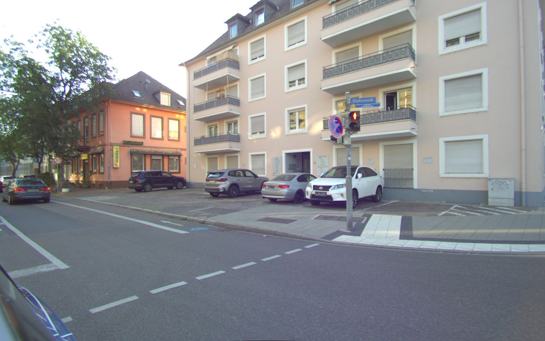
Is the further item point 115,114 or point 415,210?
point 115,114

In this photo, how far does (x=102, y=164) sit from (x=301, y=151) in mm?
20961

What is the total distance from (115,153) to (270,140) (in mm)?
16614

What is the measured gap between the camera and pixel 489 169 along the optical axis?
11483 millimetres

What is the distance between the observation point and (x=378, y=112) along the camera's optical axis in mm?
13777

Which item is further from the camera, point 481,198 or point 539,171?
point 481,198

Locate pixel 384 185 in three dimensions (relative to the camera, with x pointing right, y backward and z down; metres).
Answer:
(5.79, -14.14, 0.76)

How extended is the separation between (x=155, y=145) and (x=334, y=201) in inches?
969

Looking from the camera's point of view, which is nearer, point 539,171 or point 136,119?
point 539,171

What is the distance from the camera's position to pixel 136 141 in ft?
94.2

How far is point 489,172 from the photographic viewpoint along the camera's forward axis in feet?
37.7

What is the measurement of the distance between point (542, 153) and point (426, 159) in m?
3.82

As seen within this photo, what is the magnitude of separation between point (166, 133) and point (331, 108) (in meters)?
21.1

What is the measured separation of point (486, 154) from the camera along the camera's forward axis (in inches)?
455

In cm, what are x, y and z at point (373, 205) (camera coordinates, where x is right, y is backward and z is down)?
(448, -1199, 148)

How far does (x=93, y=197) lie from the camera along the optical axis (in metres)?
20.8

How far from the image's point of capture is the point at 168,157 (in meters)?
31.3

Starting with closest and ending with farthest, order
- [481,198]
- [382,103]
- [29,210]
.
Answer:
1. [382,103]
2. [481,198]
3. [29,210]

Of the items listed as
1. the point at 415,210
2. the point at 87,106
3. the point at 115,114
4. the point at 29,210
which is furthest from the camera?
the point at 115,114

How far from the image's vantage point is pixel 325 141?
15.3m

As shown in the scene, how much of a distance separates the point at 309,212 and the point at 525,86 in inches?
372

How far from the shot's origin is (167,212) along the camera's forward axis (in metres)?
11.8

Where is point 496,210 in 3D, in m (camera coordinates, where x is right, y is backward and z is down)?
(7.86, -9.75, 1.39)
